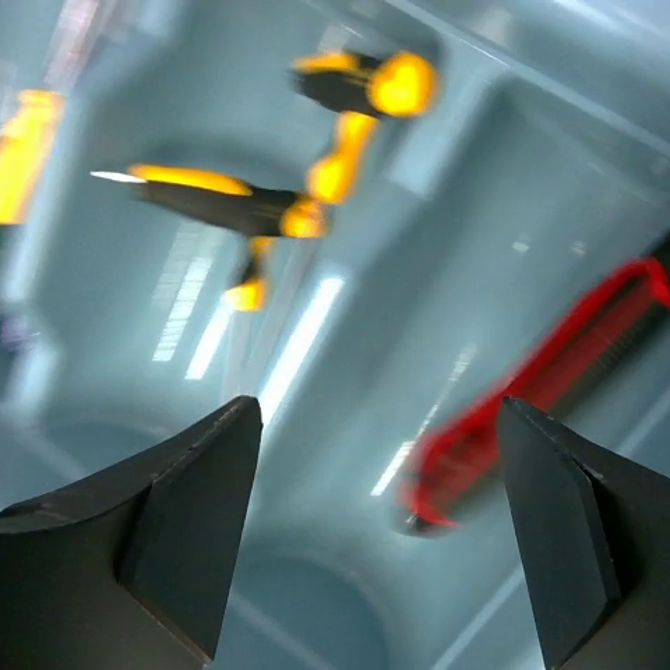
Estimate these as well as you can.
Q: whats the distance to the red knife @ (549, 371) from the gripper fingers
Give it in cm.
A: 10cm
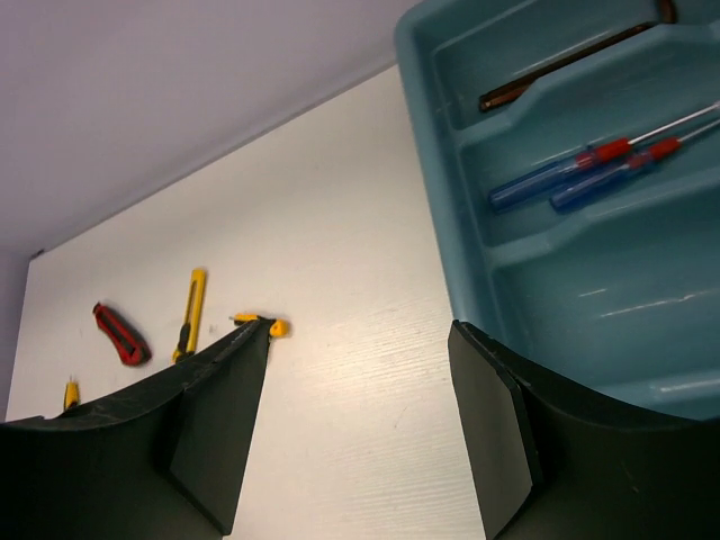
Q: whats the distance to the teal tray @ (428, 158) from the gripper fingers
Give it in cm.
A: 25cm
